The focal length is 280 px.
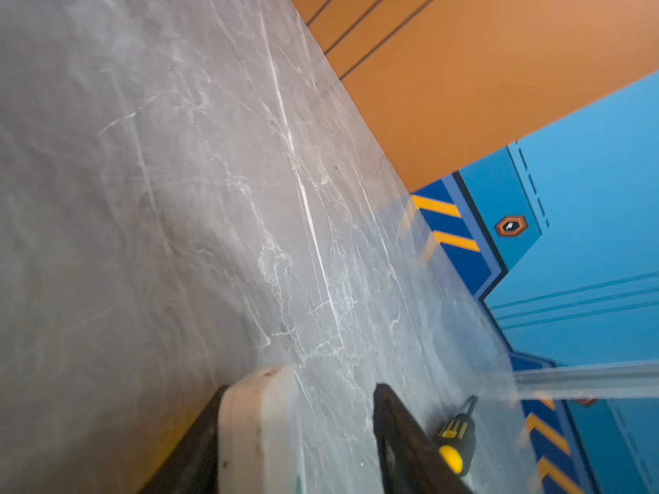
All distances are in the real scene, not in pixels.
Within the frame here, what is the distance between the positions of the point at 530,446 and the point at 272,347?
67.4cm

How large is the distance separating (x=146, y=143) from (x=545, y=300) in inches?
27.20

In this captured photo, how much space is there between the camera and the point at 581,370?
2.220 ft

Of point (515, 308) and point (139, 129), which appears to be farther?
point (515, 308)

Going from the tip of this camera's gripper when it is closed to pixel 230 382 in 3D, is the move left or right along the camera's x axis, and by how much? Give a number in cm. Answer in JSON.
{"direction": "left", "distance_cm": 3.7}

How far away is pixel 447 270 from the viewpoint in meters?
0.512

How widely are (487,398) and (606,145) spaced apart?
36.5 centimetres

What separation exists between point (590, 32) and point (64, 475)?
20.03 inches

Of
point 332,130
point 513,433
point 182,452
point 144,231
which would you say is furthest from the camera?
point 513,433

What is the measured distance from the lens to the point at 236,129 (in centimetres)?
18.1

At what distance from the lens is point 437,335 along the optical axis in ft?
1.186

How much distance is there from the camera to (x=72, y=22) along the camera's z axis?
0.115 metres

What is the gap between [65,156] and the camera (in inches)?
3.86

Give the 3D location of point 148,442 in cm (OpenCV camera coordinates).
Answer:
(-6.5, 6.5, 9.4)

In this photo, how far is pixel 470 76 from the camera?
35.9cm

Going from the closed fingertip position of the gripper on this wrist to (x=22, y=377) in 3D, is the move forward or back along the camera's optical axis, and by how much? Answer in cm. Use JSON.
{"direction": "back", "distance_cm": 2.0}

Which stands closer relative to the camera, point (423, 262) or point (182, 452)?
point (182, 452)

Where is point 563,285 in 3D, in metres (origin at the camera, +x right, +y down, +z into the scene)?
(0.422, 0.065, 0.546)

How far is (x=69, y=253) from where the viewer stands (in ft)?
0.299

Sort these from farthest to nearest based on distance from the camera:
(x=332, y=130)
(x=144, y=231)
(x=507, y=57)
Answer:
(x=507, y=57) > (x=332, y=130) > (x=144, y=231)

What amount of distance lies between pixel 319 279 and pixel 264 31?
0.228 metres

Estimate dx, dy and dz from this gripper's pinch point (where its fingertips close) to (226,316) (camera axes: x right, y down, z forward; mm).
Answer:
(-42, -17, 39)

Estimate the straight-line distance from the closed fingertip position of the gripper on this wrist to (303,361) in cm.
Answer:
7.3

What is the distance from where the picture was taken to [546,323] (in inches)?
24.27

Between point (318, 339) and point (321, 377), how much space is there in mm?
22

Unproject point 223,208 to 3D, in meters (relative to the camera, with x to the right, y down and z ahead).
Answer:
(-0.061, -0.021, 0.152)

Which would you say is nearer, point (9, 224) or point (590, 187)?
point (9, 224)
